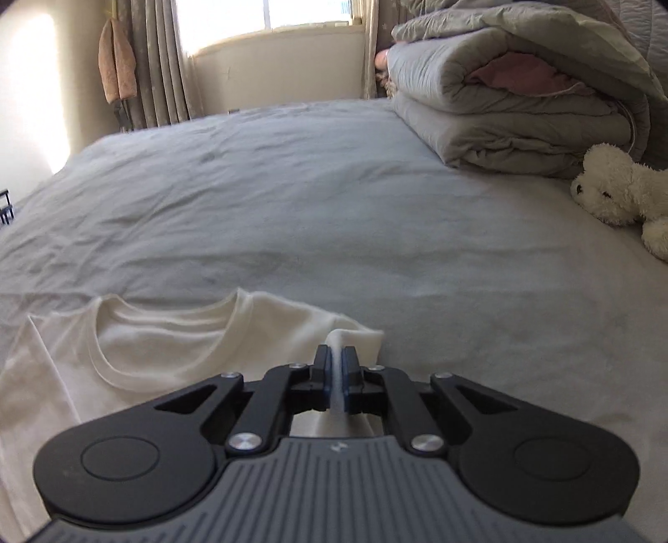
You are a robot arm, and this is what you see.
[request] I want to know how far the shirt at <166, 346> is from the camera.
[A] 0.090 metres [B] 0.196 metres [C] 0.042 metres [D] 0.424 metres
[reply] B
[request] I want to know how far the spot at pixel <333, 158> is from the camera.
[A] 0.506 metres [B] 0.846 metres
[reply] A
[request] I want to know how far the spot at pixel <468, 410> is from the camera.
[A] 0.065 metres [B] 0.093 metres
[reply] A
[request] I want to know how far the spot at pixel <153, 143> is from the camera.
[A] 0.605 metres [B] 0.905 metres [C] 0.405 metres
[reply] B
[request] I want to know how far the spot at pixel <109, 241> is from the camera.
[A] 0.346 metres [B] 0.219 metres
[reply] A
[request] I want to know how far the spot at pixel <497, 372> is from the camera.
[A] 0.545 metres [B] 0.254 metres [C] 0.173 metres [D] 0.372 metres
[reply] C
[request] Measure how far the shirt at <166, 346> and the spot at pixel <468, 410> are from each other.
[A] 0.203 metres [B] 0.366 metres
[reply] A
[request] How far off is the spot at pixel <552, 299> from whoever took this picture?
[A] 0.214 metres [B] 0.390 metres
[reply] A
